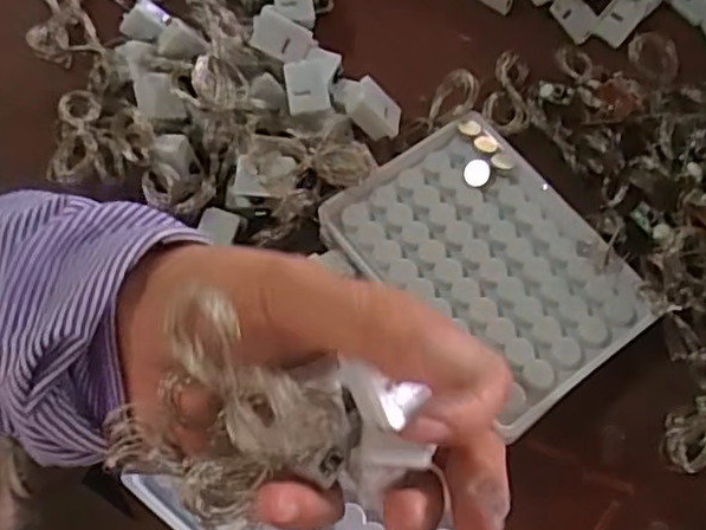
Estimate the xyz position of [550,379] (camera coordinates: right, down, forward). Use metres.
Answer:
(0.082, 0.047, 0.302)

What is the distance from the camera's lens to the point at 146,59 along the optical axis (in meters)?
0.369

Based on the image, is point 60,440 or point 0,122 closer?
point 60,440

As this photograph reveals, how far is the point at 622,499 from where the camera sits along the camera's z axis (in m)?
0.306

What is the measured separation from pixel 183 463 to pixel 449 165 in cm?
19.1

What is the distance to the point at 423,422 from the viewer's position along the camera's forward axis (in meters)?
0.206

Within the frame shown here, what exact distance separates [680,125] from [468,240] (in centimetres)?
12.2

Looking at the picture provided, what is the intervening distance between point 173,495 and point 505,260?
17.2cm

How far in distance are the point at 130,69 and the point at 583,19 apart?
0.824 feet

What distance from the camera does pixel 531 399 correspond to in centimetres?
29.9

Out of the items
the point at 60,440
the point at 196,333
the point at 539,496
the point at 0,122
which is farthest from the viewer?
the point at 0,122

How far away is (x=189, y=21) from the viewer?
1.245 ft

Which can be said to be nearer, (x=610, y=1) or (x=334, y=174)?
(x=334, y=174)

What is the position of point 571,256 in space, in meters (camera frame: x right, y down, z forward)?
(0.098, -0.004, 0.326)

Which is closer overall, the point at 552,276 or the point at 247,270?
the point at 247,270

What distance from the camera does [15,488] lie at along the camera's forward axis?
12.08 inches

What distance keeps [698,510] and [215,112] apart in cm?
27.5

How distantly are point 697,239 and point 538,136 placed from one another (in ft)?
0.337

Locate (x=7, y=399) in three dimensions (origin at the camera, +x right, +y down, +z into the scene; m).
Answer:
(-0.102, 0.040, 0.222)

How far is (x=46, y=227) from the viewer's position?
24.0 cm

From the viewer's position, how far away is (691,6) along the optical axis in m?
0.433

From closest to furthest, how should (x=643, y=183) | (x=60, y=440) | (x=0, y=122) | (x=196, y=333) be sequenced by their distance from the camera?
(x=196, y=333), (x=60, y=440), (x=643, y=183), (x=0, y=122)

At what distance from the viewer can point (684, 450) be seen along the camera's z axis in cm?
29.7
